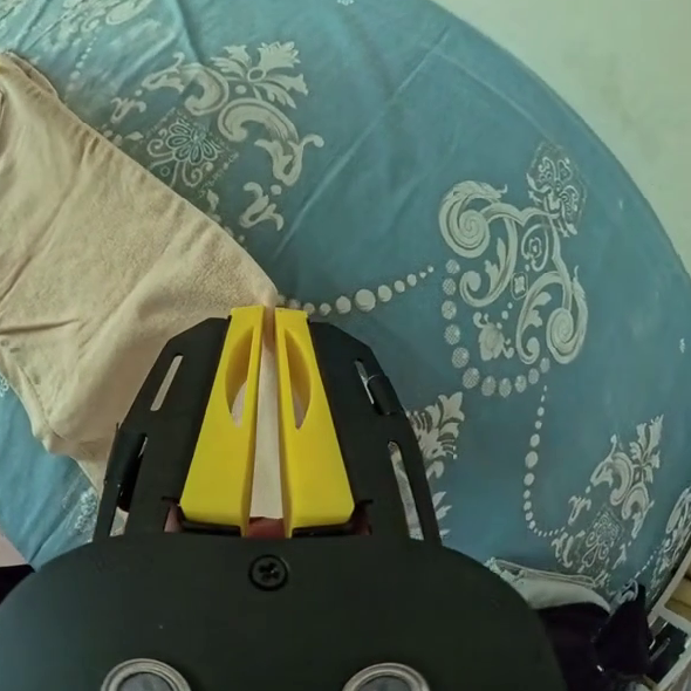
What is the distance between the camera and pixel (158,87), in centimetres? Around 25.9 cm.
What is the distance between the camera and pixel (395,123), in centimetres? Around 30.5 cm.
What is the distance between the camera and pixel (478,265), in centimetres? Around 31.7 cm.
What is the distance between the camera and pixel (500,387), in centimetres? Around 32.0 cm.
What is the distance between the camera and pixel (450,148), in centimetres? Around 31.6 cm.
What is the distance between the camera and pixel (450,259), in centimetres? Around 31.1 cm.
